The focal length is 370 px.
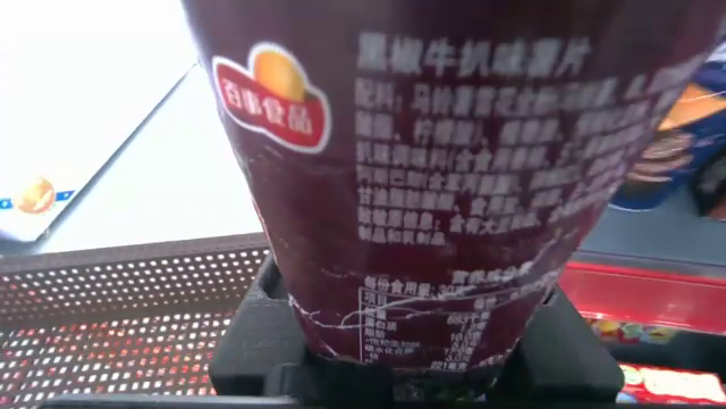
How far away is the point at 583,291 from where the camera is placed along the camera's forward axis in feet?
0.852

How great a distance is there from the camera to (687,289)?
247 millimetres
